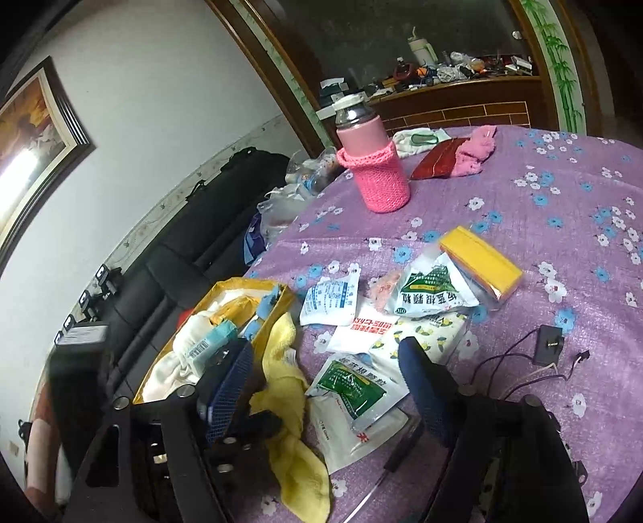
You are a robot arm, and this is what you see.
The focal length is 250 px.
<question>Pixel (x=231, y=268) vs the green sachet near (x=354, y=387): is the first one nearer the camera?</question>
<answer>no</answer>
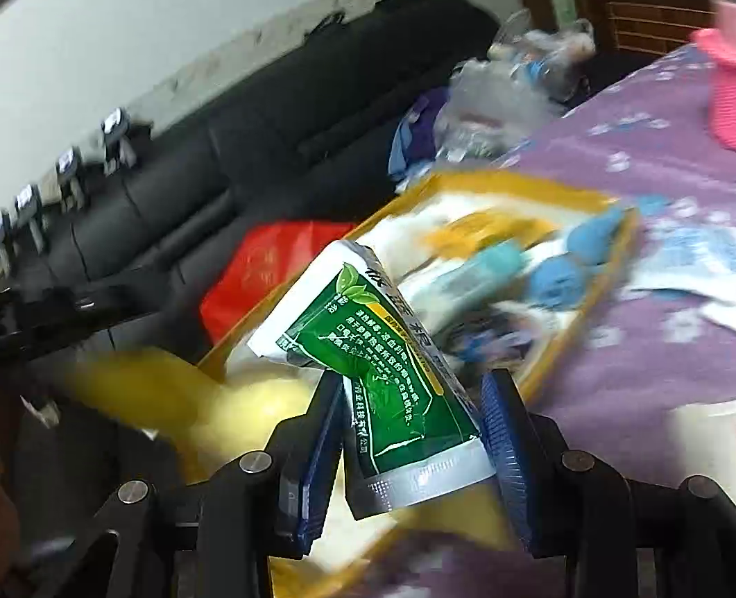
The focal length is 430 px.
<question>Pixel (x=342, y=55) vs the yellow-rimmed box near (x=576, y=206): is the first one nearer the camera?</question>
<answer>no</answer>
